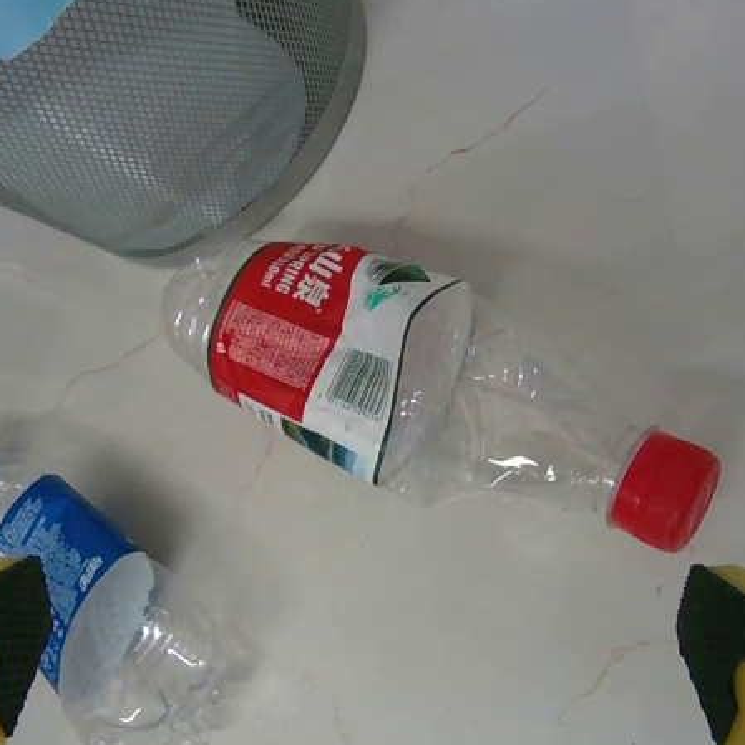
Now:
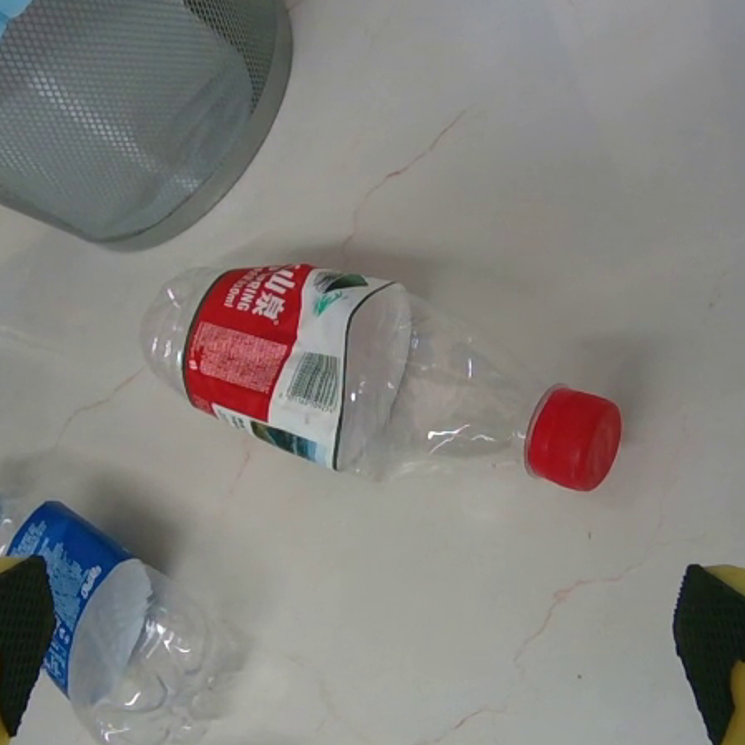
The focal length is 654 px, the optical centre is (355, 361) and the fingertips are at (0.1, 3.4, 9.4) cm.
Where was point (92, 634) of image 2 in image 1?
[89, 632]
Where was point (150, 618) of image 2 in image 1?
[150, 618]
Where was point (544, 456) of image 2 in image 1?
[633, 510]
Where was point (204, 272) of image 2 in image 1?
[241, 244]
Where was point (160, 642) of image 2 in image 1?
[162, 648]
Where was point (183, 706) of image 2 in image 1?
[185, 721]
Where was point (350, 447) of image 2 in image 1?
[394, 460]
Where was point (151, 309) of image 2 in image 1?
[176, 278]
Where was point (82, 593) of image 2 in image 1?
[79, 585]
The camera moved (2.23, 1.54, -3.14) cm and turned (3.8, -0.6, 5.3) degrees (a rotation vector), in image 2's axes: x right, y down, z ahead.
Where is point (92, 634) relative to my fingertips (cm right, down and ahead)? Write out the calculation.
Same point in image 1: (89, 632)
Lens distortion: small
Corrected for the turn = (89, 632) rotated by (-3.8, 0.6, -5.3) degrees = (118, 707)
Disparity in y = 707 − 634 = 73 px
Pixels from centre = 707 − 361 = 346 px
Depth = (focal length × move down − pixels from centre × move ahead) / disparity = (654 × 1.54 − 346 × (-3.14)) / 73 = (1007.16 − (-1086.44)) / 73 = 2093.6 / 73 = 28.7 cm
Right of the camera = (x − centre x) × depth / focal length = (92 − 355) × 28.7 / 654 = -11.5 cm
Down from the camera = (y − centre y) × depth / focal length = (634 − 361) × 28.7 / 654 = 12.0 cm
Offset = (right, down, depth) − fingertips = (-11.5, 12.0, 28.7) − (0.1, 3.4, 9.4) = (-11.6, 8.6, 19.3) cm
Between the fingers? no
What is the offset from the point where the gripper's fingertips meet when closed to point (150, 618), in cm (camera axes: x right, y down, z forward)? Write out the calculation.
Same point in image 1: (150, 618)
Lens distortion: small
Corrected for the turn = (150, 618) rotated by (-3.8, 0.6, -5.3) degrees = (179, 687)
Disparity in y = 687 − 618 = 69 px
Pixels from centre = 687 − 361 = 326 px
Depth = (focal length × move down − pixels from centre × move ahead) / disparity = (654 × 1.54 − 326 × (-3.14)) / 69 = (1007.16 − (-1023.64)) / 69 = 2030.8 / 69 = 29.4 cm
Right of the camera = (x − centre x) × depth / focal length = (150 − 355) × 29.4 / 654 = -9.2 cm
Down from the camera = (y − centre y) × depth / focal length = (618 − 361) × 29.4 / 654 = 11.6 cm
Offset = (right, down, depth) − fingertips = (-9.2, 11.6, 29.4) − (0.1, 3.4, 9.4) = (-9.3, 8.2, 20.0) cm
Between the fingers? no
